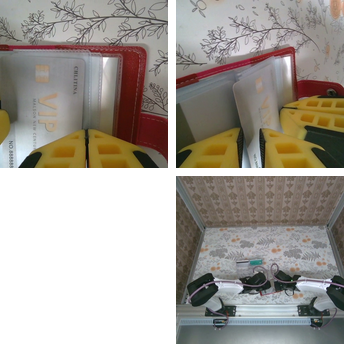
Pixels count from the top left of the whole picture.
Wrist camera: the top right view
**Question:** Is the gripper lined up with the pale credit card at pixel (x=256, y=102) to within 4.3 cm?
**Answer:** Yep.

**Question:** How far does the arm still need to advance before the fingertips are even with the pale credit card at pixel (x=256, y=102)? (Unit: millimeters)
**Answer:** Depth-wise, along the approach, the pale credit card at pixel (x=256, y=102) lies in front of the fingers by 14 mm.

